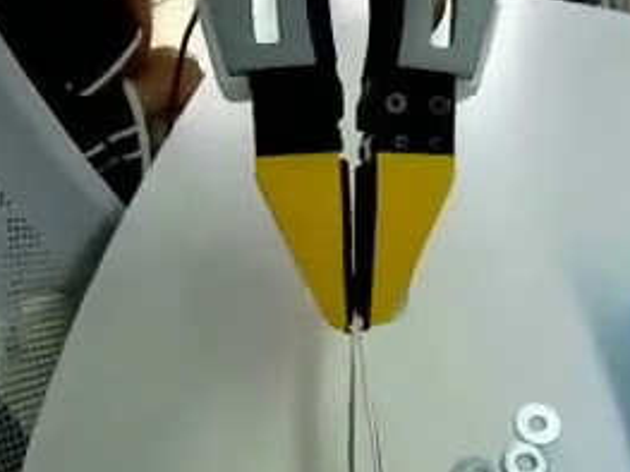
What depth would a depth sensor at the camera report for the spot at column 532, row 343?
17.6 cm
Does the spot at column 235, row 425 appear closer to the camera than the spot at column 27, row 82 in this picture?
Yes
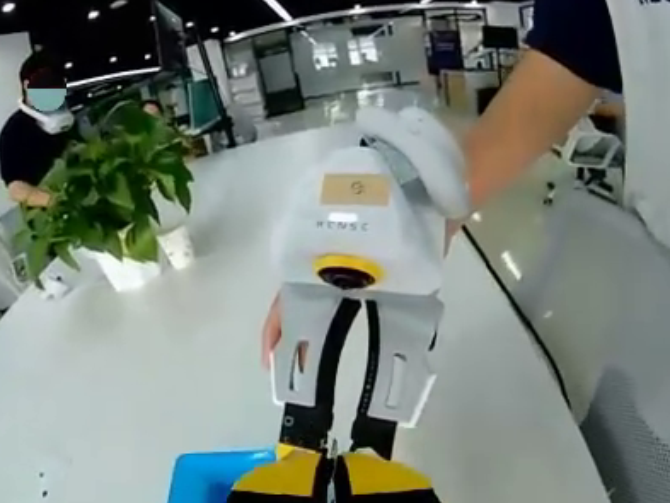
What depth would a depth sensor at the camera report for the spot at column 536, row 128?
22.8 cm
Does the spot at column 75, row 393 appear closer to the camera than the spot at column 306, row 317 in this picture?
No
